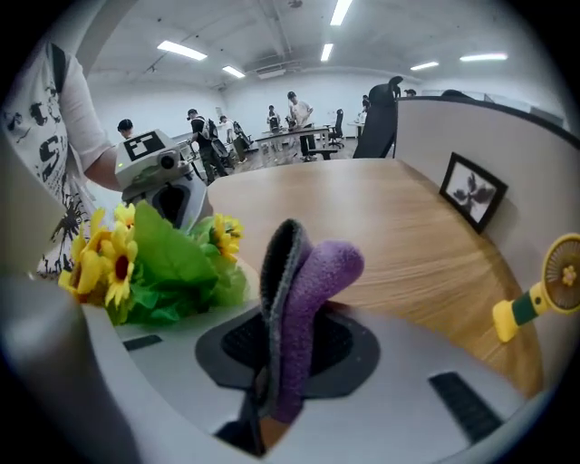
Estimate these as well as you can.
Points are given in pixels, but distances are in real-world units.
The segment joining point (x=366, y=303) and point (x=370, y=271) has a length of 4 cm.
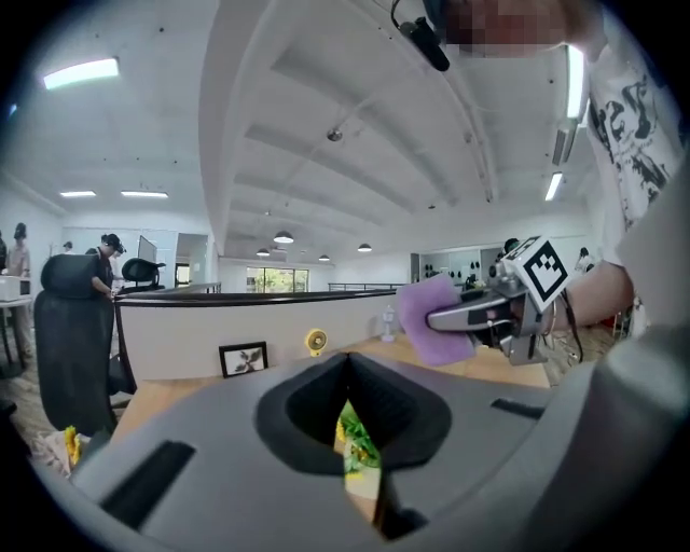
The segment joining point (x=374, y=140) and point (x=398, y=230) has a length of 376 cm.
